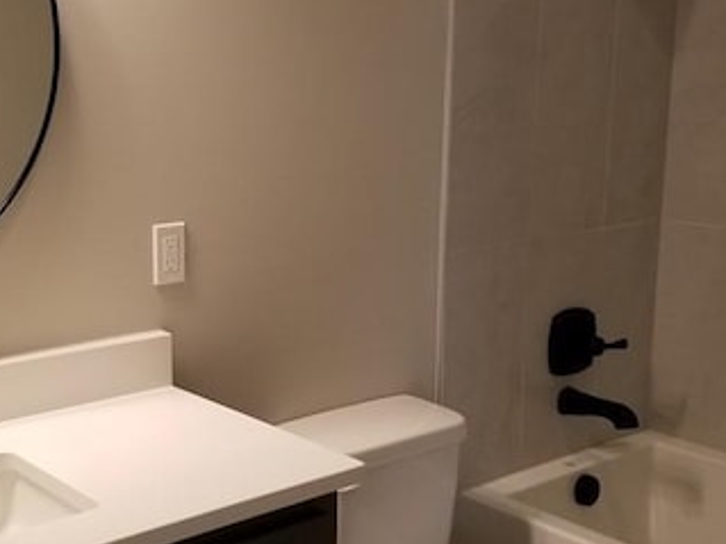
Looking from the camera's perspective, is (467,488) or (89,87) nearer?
(89,87)

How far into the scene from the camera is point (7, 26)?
69.4 inches

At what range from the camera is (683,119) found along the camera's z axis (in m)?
2.94

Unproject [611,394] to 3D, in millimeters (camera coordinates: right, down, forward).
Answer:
(629, 314, 2988)

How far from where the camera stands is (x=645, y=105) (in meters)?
2.89

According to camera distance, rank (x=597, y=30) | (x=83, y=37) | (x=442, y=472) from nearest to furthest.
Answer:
(x=83, y=37) < (x=442, y=472) < (x=597, y=30)

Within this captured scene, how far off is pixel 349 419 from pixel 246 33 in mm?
768

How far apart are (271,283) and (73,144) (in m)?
0.50

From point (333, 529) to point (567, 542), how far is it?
0.93 metres

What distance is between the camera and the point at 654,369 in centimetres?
308

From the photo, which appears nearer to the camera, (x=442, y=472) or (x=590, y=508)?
(x=442, y=472)

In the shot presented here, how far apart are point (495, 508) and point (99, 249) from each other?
113 centimetres

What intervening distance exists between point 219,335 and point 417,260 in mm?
515

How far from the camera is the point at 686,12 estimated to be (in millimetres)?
2911

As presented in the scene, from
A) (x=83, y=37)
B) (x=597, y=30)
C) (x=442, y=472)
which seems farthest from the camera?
(x=597, y=30)

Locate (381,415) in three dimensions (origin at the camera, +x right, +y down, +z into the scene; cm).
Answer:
(4, 29, 231)

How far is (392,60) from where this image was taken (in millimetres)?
2334

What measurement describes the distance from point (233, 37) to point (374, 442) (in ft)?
2.57

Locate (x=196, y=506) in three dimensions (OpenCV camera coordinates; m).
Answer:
(-0.22, 0.31, 1.52)

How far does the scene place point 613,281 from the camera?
2894mm

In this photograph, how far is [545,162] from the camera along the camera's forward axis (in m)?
2.65

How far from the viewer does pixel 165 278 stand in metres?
2.04

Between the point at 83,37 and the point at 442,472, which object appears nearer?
the point at 83,37
